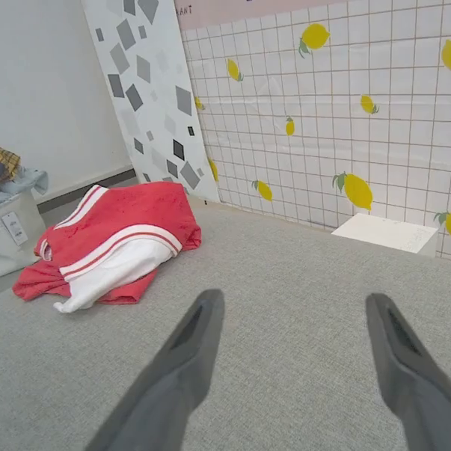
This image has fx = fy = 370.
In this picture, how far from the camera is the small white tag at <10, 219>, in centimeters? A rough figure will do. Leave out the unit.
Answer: 130
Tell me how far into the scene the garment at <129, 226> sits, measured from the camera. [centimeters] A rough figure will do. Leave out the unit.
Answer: 40
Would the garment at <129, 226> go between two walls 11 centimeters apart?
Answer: No
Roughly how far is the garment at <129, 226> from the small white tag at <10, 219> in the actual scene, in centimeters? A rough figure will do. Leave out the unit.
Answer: 121
